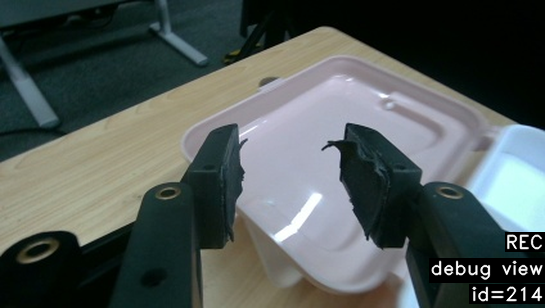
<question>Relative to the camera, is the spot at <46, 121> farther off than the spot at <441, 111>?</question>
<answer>yes</answer>
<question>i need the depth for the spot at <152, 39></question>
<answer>approx. 164.4 cm</answer>
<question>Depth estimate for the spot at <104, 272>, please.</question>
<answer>approx. 6.2 cm</answer>
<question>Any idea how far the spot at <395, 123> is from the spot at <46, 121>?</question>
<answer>approx. 133.5 cm</answer>
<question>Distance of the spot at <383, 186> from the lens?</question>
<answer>approx. 8.0 cm</answer>
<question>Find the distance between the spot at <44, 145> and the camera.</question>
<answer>approx. 30.9 cm</answer>
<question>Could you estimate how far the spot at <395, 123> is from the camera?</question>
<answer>approx. 26.6 cm</answer>
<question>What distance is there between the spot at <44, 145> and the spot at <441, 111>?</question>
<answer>approx. 41.5 cm</answer>
